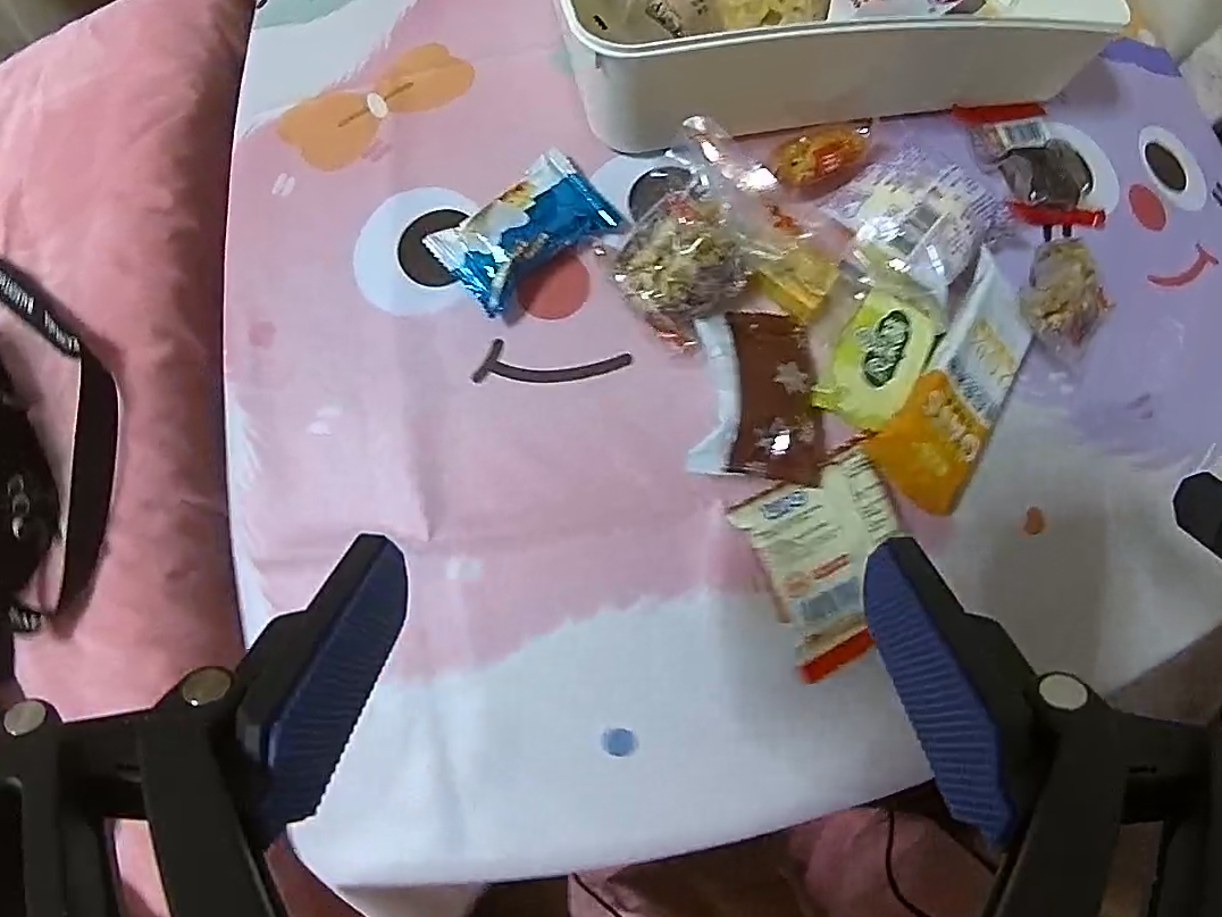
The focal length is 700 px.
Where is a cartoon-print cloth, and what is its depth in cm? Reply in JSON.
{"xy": [428, 456], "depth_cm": 29.0}
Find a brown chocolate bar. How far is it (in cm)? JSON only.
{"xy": [763, 407], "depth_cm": 27.4}
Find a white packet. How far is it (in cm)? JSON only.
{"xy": [819, 560], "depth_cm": 26.9}
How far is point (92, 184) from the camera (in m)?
0.472
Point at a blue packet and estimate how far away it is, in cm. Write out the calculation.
Position in the image: (524, 228)
Endpoints: (458, 285), (593, 183)
Span in the image = √((593 - 458)² + (285 - 183)²) = 169 px
Physical span ≈ 7.7 cm
Distance from the camera = focal length · physical span / span in the image = 700 · 7.7 / 169 = 31.9 cm
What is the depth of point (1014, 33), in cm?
27.7
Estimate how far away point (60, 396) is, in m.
0.422
